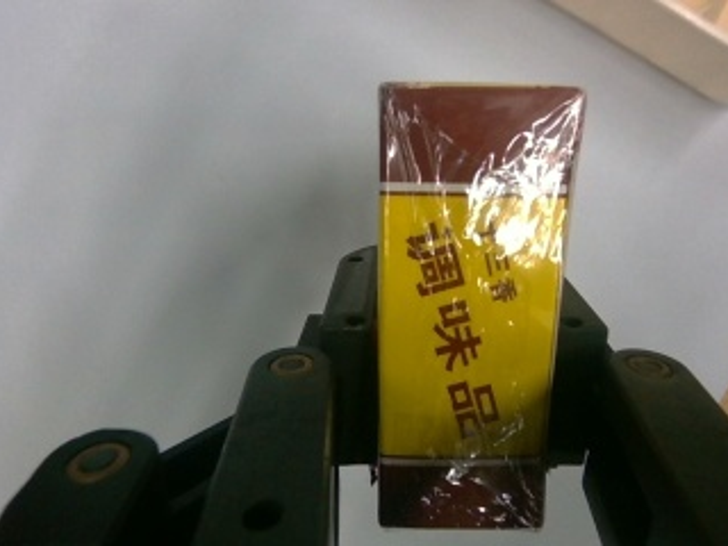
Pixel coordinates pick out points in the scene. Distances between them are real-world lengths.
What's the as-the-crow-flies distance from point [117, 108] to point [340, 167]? 0.098 metres
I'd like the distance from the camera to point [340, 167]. 0.220 metres
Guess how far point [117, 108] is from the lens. 0.218 metres
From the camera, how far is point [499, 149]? 0.067 metres
